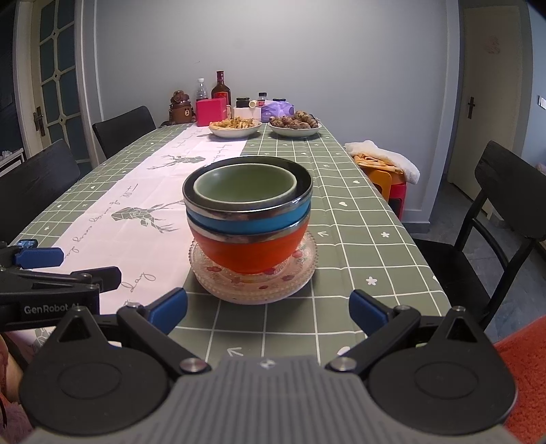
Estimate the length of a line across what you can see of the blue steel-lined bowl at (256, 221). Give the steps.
Physical span ≈ 11.6 cm
Edge pixels: (183, 195), (311, 195)
Span in pixels = 311 - 183 = 128 px
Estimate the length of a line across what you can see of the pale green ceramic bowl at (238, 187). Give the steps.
Physical span ≈ 9.7 cm
Edge pixels: (194, 189), (296, 182)
Span in pixels = sqrt((296 - 194)^2 + (189 - 182)^2) = 102 px
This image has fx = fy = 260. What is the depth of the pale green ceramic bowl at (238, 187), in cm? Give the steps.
Distance = focal length * physical span / span in pixels = 260 * 9.7 / 102 = 24.7 cm
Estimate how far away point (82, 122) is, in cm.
134.1
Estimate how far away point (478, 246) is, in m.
1.494
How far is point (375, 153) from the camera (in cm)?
110.2
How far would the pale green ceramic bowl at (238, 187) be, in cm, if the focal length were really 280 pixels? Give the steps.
Distance = focal length * physical span / span in pixels = 280 * 9.7 / 102 = 26.6 cm
